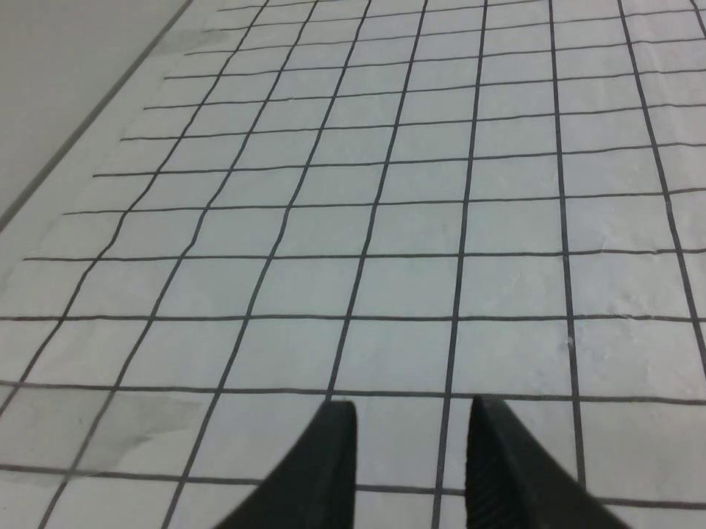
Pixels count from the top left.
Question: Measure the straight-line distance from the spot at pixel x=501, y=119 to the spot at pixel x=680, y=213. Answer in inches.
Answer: ~4.8 inches

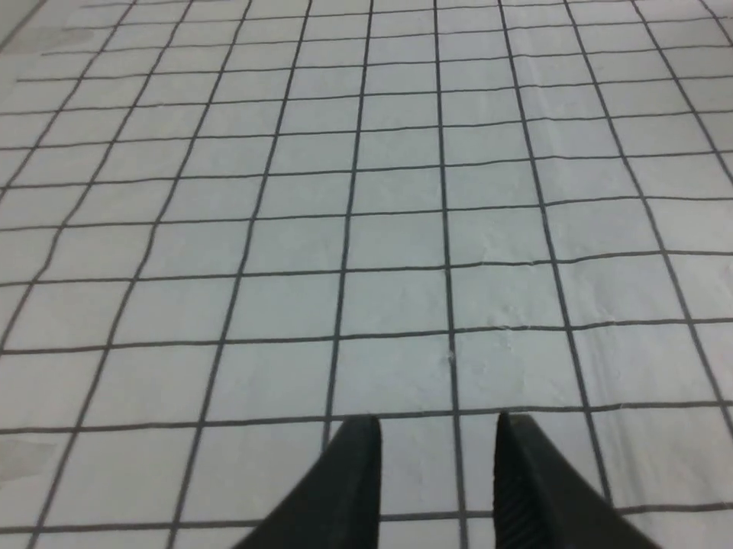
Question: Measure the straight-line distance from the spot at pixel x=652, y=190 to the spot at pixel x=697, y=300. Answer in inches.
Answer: ~3.0 inches

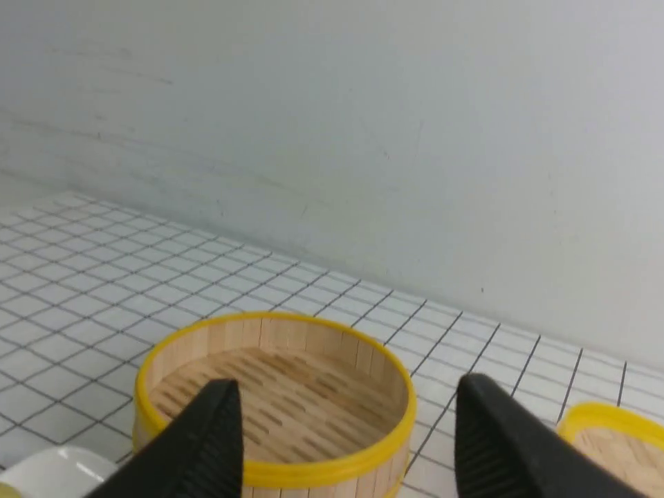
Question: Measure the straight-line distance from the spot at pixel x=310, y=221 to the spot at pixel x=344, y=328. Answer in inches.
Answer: ~12.6 inches

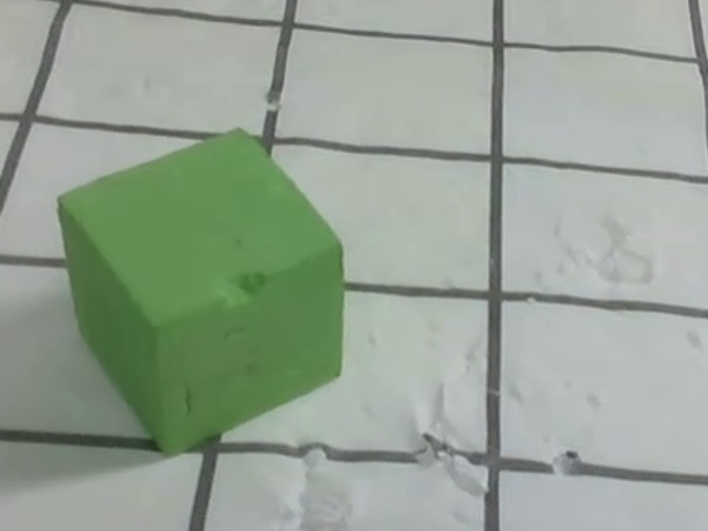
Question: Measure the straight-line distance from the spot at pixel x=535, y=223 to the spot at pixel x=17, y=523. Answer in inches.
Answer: ~4.5 inches

